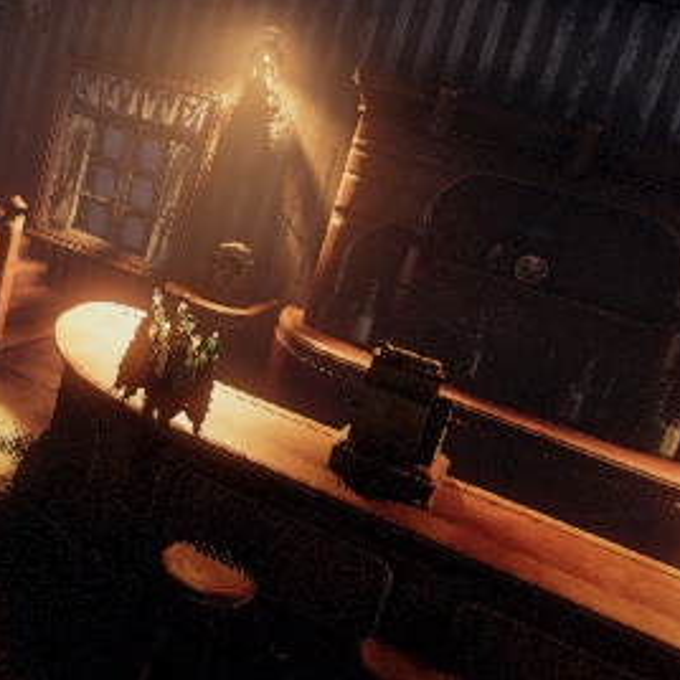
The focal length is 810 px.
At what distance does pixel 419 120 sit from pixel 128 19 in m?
2.76

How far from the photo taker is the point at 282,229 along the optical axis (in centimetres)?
650

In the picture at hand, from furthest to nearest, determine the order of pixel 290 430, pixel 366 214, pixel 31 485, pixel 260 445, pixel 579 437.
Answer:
pixel 366 214, pixel 579 437, pixel 31 485, pixel 290 430, pixel 260 445

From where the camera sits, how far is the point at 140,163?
13.1 meters

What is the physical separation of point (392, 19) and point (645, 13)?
170cm

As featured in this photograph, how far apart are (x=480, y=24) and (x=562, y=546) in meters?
3.75

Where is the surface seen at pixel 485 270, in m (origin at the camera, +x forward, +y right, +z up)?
(5.86, 0.99, 0.51)

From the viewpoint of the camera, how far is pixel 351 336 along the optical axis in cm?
614

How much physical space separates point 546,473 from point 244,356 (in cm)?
230

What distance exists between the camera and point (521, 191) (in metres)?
5.92

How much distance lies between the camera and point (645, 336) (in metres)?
5.90

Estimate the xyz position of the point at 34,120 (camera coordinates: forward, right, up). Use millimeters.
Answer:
(6937, -2782, 2000)

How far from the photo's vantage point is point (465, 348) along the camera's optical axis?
19.2ft

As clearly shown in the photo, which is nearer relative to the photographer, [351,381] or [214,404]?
[214,404]

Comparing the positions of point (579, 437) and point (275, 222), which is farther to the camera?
point (275, 222)

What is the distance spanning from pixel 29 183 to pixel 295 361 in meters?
3.21

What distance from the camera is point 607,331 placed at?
19.5 feet

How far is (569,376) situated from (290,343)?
1.99m

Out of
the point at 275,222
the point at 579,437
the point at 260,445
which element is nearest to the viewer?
the point at 260,445

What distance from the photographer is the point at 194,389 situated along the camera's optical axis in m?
4.08

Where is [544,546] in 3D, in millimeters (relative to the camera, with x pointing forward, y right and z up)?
(3777, 861, -883)

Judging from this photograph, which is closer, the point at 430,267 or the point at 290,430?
the point at 290,430

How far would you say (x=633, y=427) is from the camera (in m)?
5.74
